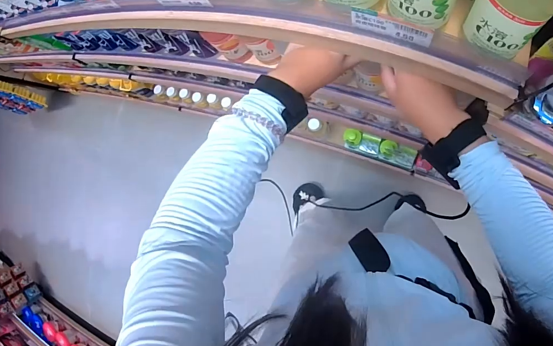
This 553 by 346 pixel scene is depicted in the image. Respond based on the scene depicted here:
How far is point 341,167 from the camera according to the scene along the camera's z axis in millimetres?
1507

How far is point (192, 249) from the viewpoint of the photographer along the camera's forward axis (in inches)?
11.24

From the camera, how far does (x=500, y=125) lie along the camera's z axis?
39.9 centimetres

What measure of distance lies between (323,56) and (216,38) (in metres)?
0.27

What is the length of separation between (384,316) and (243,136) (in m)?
0.22

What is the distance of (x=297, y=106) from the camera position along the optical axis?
37.8 centimetres

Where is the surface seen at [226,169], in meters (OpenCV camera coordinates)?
(-0.049, -0.005, 0.327)

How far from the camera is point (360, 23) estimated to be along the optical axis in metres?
0.31

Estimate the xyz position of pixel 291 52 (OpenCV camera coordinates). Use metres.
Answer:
(0.013, -0.146, 0.393)

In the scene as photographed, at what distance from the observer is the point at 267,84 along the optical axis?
1.265 ft

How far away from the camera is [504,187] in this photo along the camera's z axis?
28.5cm

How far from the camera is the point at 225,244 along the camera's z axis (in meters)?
0.32

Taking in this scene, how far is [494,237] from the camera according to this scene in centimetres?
29.8

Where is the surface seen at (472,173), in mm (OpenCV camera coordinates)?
(201, -7, 312)
